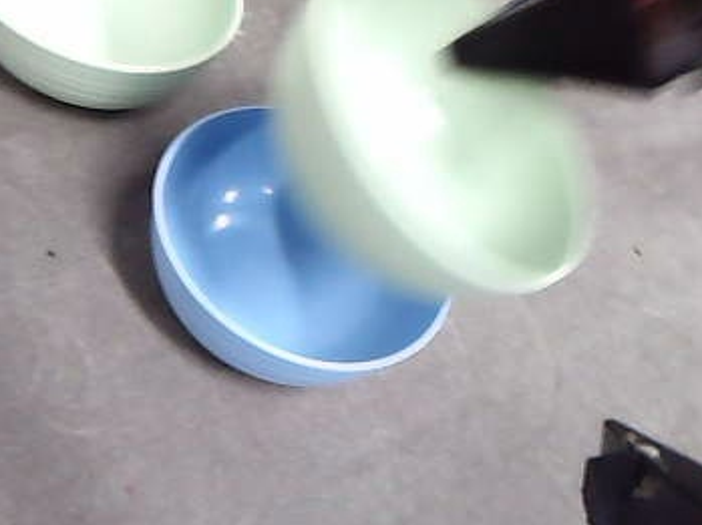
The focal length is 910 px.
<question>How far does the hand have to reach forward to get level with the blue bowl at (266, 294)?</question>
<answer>27.7 centimeters</answer>
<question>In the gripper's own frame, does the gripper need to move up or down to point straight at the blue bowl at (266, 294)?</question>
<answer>down</answer>
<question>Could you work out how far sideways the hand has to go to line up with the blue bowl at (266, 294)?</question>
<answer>1.0 centimeters left</answer>
